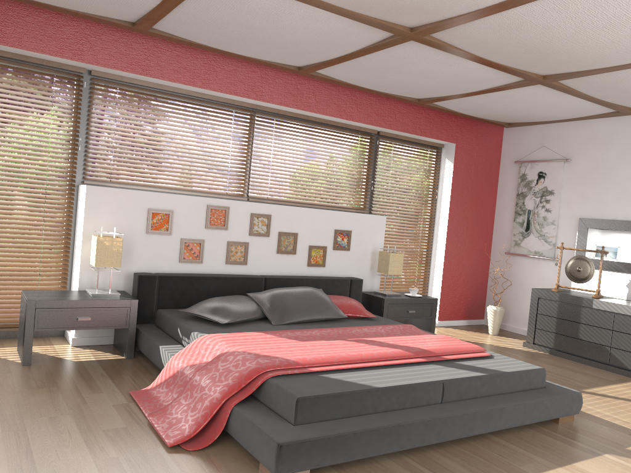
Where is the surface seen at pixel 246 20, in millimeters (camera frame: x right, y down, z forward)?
(-439, -1381, 3494)

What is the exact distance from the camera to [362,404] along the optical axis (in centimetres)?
264

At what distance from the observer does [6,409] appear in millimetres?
2786

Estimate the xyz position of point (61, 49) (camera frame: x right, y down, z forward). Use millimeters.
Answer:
(-1842, -1356, 3961)

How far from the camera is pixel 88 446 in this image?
2454mm

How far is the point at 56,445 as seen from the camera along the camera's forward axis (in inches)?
96.0

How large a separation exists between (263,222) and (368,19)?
2.08 metres

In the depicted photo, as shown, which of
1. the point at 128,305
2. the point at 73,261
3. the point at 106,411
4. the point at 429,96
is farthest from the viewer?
the point at 429,96

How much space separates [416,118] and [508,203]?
1.64 metres

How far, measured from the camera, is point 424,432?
2.67 m

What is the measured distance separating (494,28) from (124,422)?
3.04 metres

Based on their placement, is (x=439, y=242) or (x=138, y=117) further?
(x=439, y=242)

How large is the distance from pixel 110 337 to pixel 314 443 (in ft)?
8.04

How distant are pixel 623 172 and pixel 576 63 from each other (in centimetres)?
215

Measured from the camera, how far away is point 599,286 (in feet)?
17.2

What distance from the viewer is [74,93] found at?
4.20m

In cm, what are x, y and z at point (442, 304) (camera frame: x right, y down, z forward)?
(146, 79, 631)

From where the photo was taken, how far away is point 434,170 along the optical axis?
20.7 feet

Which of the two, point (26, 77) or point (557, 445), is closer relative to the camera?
point (557, 445)

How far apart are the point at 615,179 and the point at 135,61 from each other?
4642mm

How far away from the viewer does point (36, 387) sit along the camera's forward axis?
3.14 meters

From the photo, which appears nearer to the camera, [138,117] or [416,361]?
[416,361]

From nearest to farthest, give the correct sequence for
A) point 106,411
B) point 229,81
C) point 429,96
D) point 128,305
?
point 106,411 → point 128,305 → point 229,81 → point 429,96
